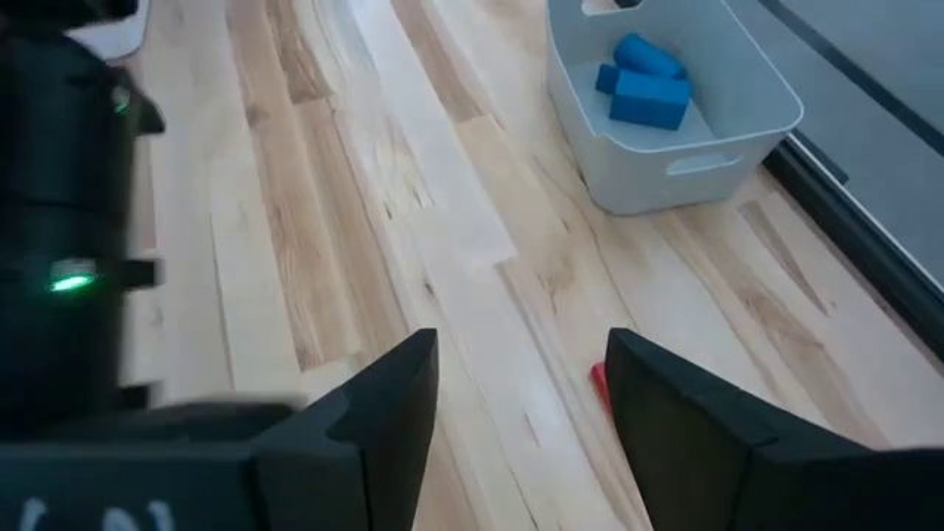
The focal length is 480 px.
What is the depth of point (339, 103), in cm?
45.2
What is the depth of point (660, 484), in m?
0.080
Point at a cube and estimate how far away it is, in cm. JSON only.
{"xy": [608, 74], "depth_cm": 42.7}
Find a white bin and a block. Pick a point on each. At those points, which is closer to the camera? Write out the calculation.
White bin: pixel (654, 168), depth ≈ 32.6 cm
Block: pixel (640, 56), depth ≈ 42.3 cm
Depths: 32.6 < 42.3
Closer to the camera: white bin
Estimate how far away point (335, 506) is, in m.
0.050
